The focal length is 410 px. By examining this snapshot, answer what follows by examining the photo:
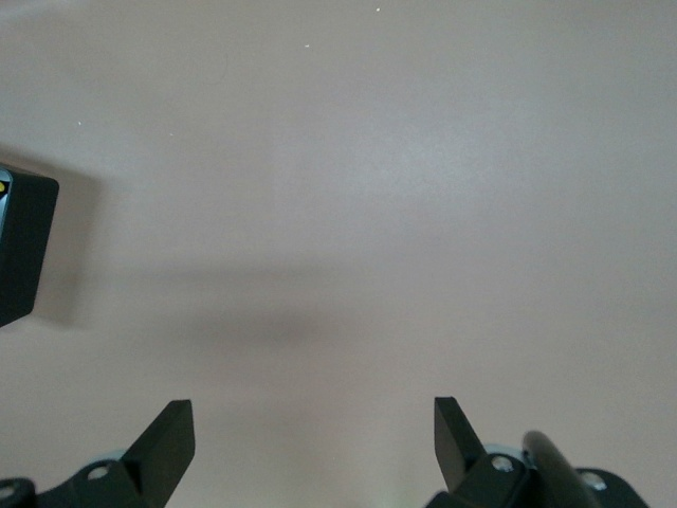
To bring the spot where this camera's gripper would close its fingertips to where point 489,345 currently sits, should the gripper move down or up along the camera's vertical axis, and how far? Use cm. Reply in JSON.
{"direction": "down", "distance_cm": 8.3}

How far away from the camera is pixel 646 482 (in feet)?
2.192

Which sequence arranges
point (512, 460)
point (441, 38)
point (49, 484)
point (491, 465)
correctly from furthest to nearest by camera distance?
1. point (49, 484)
2. point (441, 38)
3. point (512, 460)
4. point (491, 465)

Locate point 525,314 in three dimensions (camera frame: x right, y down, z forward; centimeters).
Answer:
(28.9, 9.3, 64.0)

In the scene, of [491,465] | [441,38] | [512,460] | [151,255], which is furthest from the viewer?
[151,255]

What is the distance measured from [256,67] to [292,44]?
0.062 metres

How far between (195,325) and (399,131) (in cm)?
44.1

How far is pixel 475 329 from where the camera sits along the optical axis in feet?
2.118

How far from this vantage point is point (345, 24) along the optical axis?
1.957ft

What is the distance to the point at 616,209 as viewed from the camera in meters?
0.617

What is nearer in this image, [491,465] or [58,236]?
[491,465]

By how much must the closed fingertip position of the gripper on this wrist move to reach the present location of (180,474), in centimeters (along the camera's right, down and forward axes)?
(-4.3, 1.4, -2.8)

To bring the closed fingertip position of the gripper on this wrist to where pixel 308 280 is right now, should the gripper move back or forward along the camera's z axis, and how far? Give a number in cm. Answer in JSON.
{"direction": "forward", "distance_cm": 48.0}

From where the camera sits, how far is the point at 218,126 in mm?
619

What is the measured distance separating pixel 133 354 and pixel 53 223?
24.3 centimetres

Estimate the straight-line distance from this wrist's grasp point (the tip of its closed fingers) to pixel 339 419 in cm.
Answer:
54.8

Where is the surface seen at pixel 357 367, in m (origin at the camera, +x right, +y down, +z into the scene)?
(0.025, 0.180, 0.659)

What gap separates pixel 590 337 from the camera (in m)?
0.641

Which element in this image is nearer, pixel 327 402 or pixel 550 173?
pixel 550 173

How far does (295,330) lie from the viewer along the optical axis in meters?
0.654

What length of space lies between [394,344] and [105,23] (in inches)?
25.85

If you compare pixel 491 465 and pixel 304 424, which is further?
pixel 304 424

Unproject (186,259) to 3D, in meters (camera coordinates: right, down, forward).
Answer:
(-0.244, 0.007, 0.646)

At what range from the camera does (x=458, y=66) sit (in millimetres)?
599

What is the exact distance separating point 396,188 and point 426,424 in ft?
1.264

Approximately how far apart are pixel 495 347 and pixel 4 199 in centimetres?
73.4

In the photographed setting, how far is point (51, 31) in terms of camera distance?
60.9 cm
